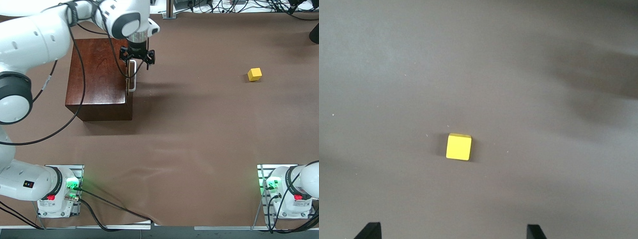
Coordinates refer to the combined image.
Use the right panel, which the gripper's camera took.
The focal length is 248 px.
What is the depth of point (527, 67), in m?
0.558
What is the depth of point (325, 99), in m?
0.562
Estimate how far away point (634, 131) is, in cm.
58.1
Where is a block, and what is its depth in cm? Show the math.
Position in the image: (459, 147)
Endpoints: (446, 145), (471, 148)
Size in the image = √((471 − 446)² + (148 − 145)²) = 25 px
Physical size ≈ 5.4 cm
Depth = focal length × physical size ÷ size in the image = 248 × 5.4 ÷ 25 = 53.6 cm
